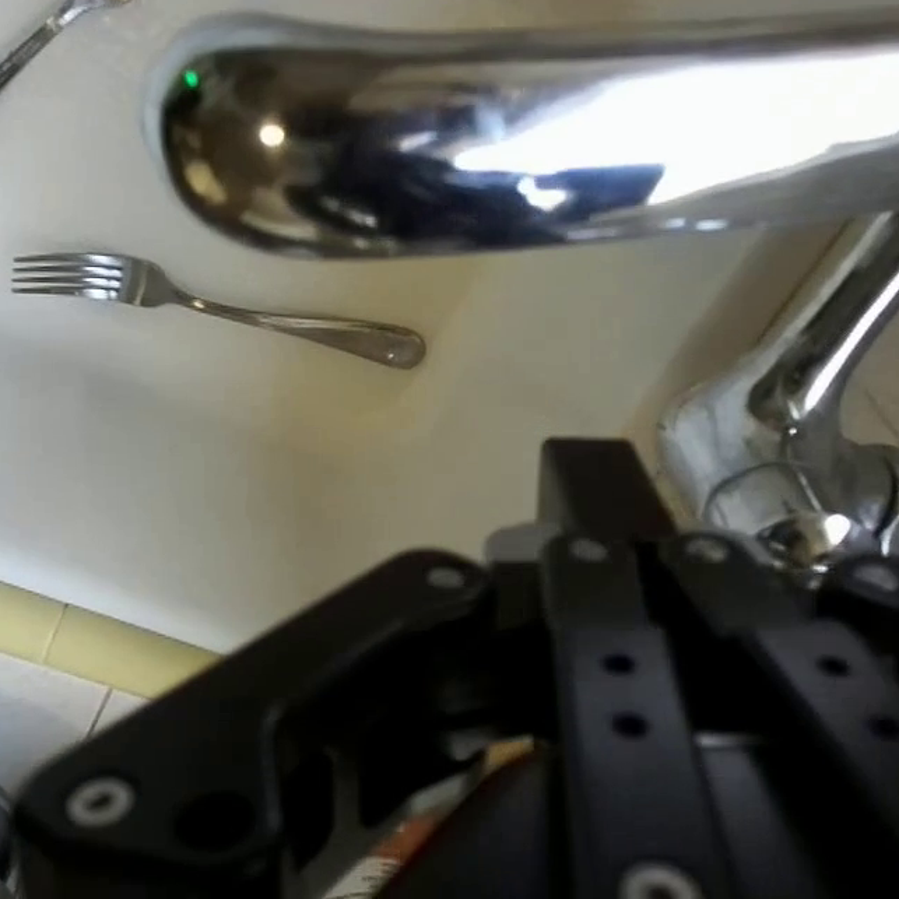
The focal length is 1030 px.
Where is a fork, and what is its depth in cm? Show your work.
Position in the image: (81, 274)
Edges: (14, 263), (424, 344)
Span in the image = sqrt((424 - 14)^2 + (344 - 263)^2) = 418 px
Real span ≈ 21.5 cm
Distance from the camera = focal length * real span / span in the image = 1030 * 21.5 / 418 = 53.0 cm
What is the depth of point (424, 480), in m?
0.567
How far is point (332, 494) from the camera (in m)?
0.554
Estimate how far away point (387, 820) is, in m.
0.114
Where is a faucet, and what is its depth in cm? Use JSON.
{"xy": [361, 146], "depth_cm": 11.8}
